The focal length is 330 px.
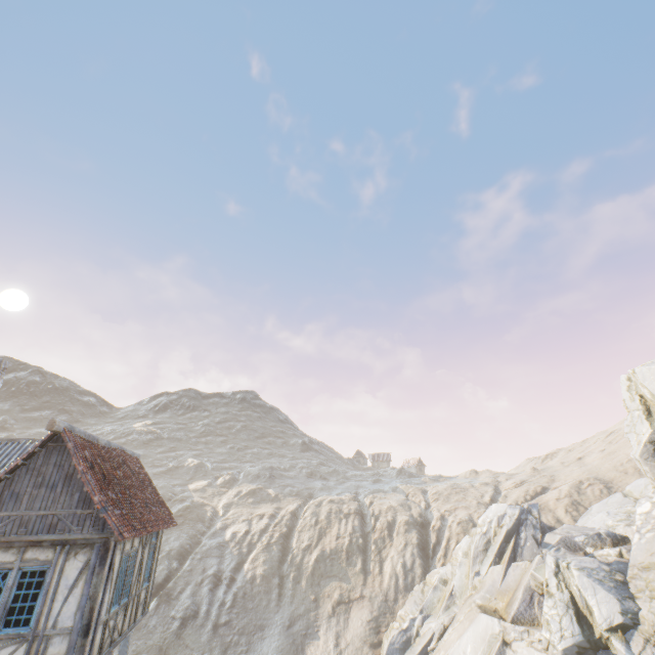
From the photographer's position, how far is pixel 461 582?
87.7 ft

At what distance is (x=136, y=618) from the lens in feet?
38.6

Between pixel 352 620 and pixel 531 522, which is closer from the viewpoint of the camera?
pixel 531 522

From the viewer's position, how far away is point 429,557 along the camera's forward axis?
115ft

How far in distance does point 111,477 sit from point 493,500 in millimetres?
49118

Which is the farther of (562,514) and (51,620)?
(562,514)

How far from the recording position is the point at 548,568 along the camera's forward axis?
20266mm

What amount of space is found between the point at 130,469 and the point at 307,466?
213ft

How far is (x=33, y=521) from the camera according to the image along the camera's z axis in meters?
8.98

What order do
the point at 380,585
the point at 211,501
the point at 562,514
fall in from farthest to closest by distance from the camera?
the point at 211,501, the point at 562,514, the point at 380,585

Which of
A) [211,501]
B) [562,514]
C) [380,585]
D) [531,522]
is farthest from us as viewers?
[211,501]

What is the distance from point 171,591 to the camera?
30109 millimetres

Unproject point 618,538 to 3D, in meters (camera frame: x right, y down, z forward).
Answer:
(18.70, 13.57, 21.03)

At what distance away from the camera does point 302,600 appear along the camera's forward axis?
3050 centimetres

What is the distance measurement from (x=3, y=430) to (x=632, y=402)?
10669cm

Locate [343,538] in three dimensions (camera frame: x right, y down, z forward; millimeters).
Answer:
(1885, 25107, 38906)

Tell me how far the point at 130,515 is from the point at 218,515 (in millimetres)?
42589

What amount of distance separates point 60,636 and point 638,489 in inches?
1556

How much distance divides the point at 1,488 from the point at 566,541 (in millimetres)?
30847

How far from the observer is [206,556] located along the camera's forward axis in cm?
3559

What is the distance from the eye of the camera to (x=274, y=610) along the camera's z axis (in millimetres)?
29328

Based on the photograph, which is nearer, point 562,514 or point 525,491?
point 562,514

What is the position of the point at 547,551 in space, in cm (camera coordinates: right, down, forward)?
(1536, 1565, 2292)
